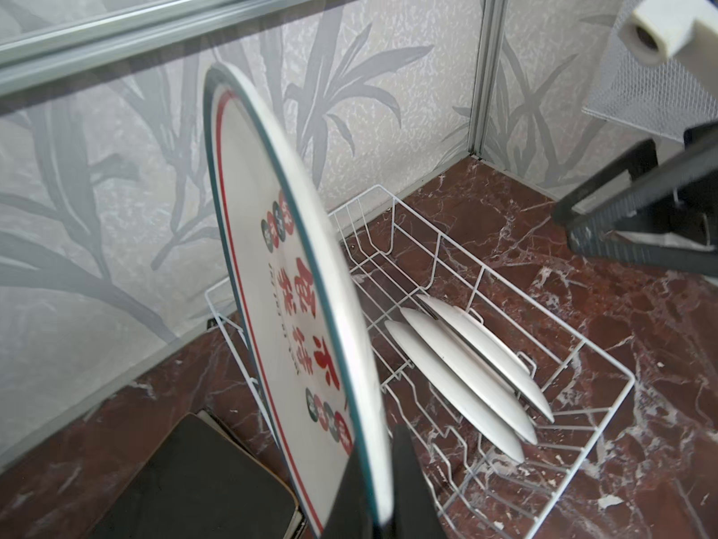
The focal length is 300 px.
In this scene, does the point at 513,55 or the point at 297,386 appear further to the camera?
the point at 513,55

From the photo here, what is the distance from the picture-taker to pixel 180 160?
0.44 meters

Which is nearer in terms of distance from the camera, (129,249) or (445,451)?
(445,451)

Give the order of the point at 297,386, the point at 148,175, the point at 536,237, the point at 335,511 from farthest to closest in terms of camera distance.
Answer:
the point at 536,237 → the point at 148,175 → the point at 297,386 → the point at 335,511

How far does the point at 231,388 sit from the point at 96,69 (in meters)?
0.41

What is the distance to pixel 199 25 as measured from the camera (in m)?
0.34

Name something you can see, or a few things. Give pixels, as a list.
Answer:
- round plate [282,261]

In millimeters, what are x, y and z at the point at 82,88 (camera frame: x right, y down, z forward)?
(-294, -182, 352)

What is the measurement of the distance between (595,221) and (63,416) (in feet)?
2.40

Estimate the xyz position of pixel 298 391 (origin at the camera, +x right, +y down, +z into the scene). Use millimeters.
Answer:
(-32, 62, 169)

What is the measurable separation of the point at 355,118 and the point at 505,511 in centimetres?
60.3

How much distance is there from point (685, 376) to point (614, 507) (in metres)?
0.21

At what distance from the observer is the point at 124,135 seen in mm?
394

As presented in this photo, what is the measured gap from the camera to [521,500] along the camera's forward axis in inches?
13.64

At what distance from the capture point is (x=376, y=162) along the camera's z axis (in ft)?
2.15

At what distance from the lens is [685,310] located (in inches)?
17.26

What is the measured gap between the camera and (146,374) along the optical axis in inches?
21.04

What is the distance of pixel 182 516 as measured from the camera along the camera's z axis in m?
0.37
